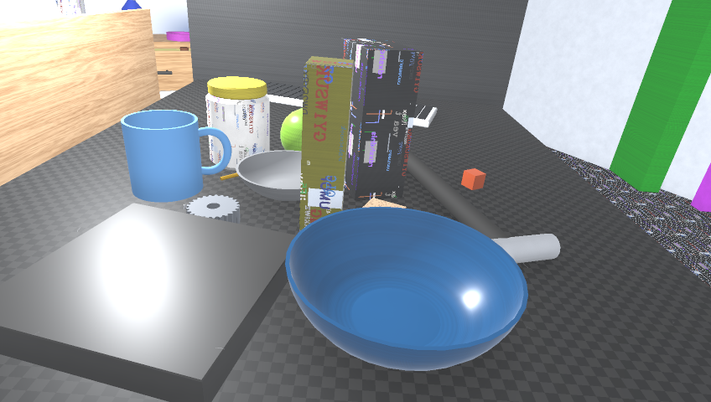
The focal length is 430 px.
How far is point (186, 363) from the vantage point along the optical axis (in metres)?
0.260

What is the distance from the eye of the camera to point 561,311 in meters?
0.379

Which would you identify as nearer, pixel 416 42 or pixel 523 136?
pixel 523 136

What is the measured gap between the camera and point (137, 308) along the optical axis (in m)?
0.299

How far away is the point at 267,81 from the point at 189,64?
0.651m

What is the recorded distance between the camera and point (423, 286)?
0.383 meters

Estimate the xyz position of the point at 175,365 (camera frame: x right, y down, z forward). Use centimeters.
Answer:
(-10.8, 9.9, 25.8)

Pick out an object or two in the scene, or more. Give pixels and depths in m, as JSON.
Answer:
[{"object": "box", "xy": [380, 115], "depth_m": 0.499}, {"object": "mug", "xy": [168, 154], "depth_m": 0.474}, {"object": "bowl", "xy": [272, 173], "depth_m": 0.576}]

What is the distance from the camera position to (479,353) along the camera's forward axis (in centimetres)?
26.5

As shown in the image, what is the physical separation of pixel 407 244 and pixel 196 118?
0.961 feet

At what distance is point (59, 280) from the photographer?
0.318 m

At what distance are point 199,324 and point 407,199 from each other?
0.328 metres

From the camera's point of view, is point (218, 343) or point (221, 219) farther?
point (221, 219)

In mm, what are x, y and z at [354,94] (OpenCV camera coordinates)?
(-2, -128, 512)

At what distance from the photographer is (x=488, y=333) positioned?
12.16 inches

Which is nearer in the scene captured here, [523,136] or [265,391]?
[265,391]

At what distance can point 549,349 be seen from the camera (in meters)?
0.335

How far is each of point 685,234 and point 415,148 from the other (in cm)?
226.3
